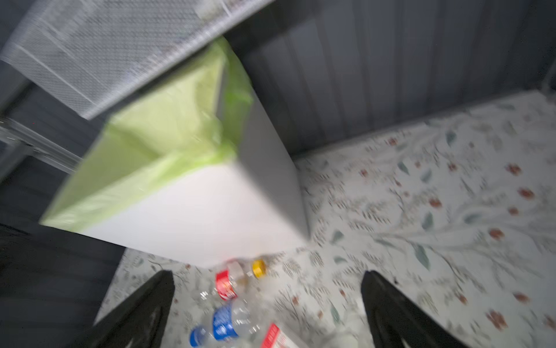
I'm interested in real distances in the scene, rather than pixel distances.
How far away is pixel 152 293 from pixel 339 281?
0.34m

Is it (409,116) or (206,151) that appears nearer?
(206,151)

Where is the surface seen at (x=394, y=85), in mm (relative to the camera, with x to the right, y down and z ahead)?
(257, -159, 394)

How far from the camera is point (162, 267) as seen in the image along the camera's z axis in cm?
55.9

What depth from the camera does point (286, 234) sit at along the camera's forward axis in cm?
34.0

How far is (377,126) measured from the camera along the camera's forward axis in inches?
18.77

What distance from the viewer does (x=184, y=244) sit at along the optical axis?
1.106ft

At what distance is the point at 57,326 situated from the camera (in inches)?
21.68

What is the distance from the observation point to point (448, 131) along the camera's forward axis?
1.251ft

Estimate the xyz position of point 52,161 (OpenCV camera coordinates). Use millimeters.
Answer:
(-670, -24, 604)

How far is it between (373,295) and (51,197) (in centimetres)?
87.4

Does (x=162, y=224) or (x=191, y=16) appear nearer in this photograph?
(x=191, y=16)

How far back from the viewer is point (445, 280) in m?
0.28

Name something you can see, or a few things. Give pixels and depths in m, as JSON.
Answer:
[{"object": "bin", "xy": [196, 208], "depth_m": 0.246}]

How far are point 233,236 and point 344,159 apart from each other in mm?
304

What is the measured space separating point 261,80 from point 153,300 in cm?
39.5

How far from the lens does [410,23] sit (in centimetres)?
31.1

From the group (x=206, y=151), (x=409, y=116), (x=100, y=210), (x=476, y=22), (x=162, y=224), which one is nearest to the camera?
(x=206, y=151)
